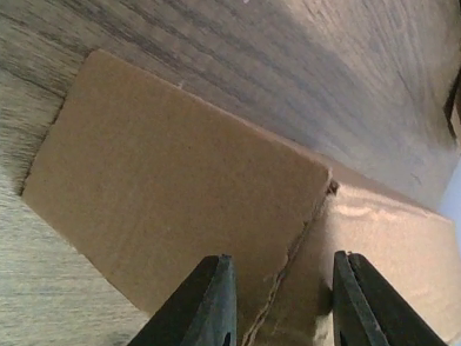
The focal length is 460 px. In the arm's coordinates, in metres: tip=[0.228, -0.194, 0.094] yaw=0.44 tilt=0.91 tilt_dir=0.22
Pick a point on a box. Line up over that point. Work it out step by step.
Box: pixel (152, 179)
Going straight down, the gripper lands at: (264, 267)
Offset right in the image ~ 0.002 m
Offset up in the image ~ 0.004 m
Image right, in the arm's axes = (cos(yaw), sin(yaw)) = (cos(0.44), sin(0.44)) = (0.905, 0.426)
Image up, in the arm's axes = (-sin(yaw), cos(yaw)) = (-0.426, 0.905)
Move = offset right * image right + offset up * image up = 0.002 * (0.905, 0.426) + 0.004 * (-0.426, 0.905) = (0.000, 0.004) m
Goal = tip + move = (0.228, -0.194) + (0.000, 0.004) = (0.228, -0.190) m
Length of the move = sqrt(0.000**2 + 0.004**2) = 0.004 m
Lined up already (within 0.02 m)? 0.004 < 0.02, so yes
